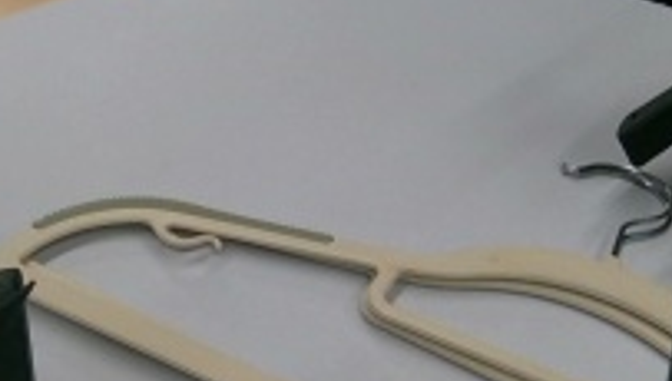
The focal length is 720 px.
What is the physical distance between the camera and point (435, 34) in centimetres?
45.6

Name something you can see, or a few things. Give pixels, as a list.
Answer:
- hook (663, 197)
- hanger (451, 349)

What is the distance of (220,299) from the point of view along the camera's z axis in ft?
0.880

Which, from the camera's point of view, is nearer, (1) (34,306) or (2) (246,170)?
(1) (34,306)

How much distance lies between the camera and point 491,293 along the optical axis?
0.934 feet

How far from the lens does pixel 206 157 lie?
0.339 meters

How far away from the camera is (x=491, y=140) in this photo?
36.9cm

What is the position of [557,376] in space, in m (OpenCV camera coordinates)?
(0.076, 0.064, 0.250)

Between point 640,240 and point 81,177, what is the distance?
9.72 inches

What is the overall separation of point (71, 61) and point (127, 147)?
0.091 m

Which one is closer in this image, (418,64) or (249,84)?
(249,84)

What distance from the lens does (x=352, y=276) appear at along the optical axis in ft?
0.937

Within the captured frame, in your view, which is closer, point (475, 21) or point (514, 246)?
point (514, 246)

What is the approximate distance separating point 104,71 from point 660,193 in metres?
0.288

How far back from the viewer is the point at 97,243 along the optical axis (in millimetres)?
287

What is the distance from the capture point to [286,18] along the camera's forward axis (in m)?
0.458

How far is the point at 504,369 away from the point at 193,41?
271mm

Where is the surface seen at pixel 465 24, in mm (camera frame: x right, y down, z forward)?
(80, -102, 470)
